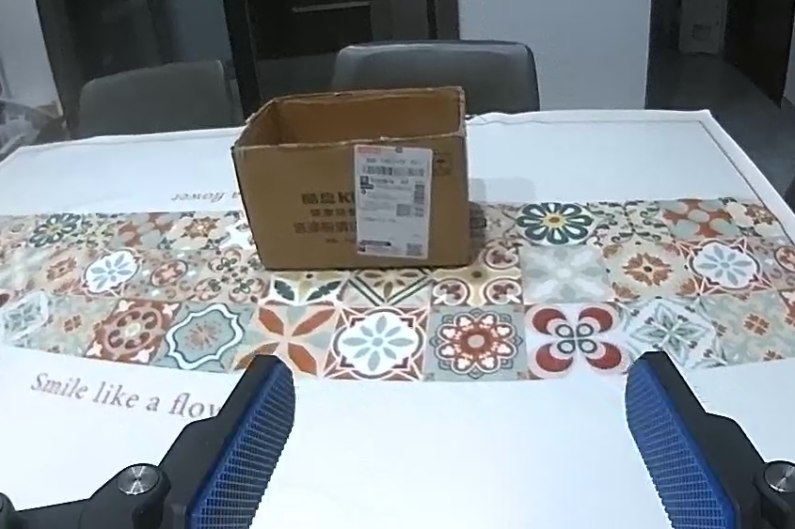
<question>Tell me the width of the box at (321, 163) in the real world.
[a] 0.133 m
[b] 0.229 m
[c] 0.045 m
[d] 0.077 m</question>
<answer>b</answer>
